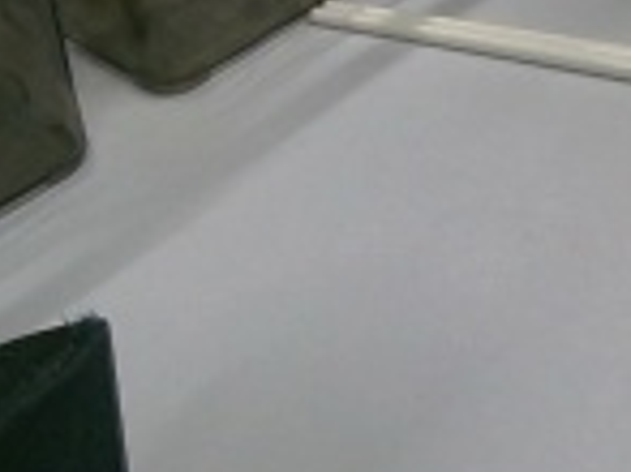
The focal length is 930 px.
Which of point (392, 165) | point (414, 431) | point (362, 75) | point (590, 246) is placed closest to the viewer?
point (414, 431)

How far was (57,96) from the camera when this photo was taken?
213 millimetres

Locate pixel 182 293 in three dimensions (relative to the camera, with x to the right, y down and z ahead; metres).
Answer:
(-0.026, 0.012, 0.200)

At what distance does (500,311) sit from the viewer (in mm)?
193

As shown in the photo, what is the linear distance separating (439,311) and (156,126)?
8.9cm

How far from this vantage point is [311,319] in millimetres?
194

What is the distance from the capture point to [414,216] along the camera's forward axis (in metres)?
0.21

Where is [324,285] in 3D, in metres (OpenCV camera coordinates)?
(0.003, 0.011, 0.200)

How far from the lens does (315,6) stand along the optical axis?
27.0 centimetres

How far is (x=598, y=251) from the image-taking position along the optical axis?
205 millimetres

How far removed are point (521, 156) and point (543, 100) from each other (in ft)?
0.08

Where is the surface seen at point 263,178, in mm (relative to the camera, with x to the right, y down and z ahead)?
(-11, -13, 225)

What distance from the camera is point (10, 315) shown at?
0.649 ft

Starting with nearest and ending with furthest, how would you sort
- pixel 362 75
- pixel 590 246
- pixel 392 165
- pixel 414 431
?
pixel 414 431 → pixel 590 246 → pixel 392 165 → pixel 362 75

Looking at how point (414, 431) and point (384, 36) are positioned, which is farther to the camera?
point (384, 36)

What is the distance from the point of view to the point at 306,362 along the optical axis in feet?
0.61

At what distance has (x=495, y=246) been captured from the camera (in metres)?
0.21

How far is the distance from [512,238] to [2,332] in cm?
10.8

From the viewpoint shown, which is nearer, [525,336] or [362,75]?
[525,336]

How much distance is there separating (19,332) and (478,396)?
0.09 meters

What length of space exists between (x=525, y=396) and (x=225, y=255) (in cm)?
7.2

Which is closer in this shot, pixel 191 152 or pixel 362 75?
pixel 191 152
